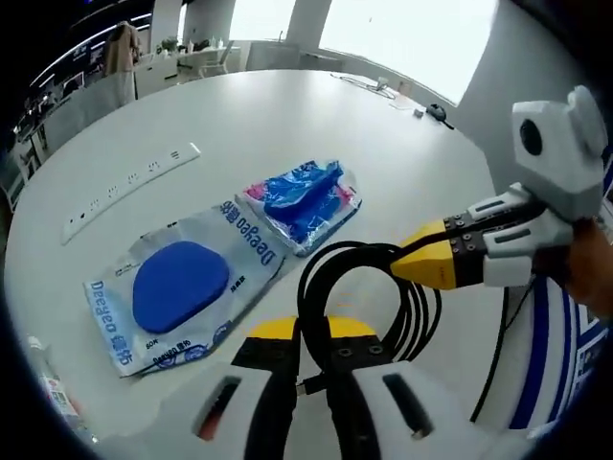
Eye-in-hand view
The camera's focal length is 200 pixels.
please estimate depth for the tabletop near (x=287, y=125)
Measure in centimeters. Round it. 39
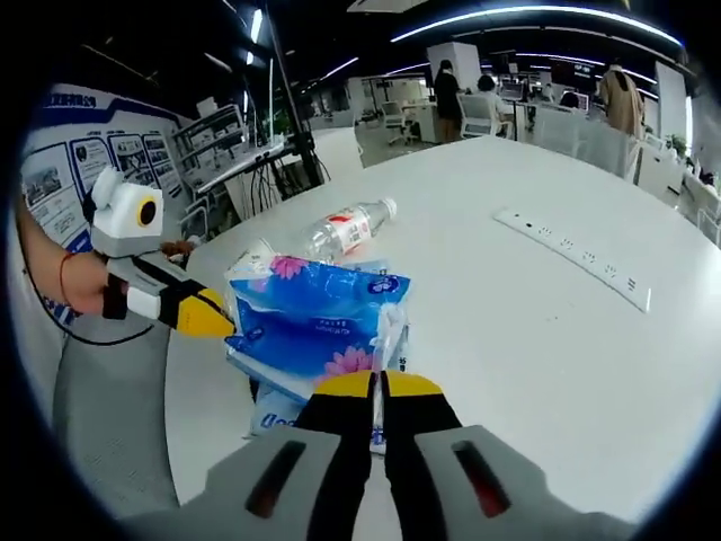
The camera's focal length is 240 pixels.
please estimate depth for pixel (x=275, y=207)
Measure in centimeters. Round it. 60
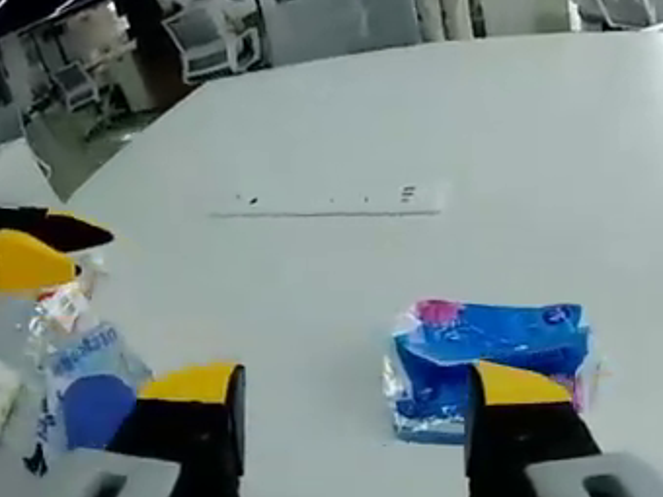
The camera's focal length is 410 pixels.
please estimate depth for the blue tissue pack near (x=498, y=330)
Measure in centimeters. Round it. 28
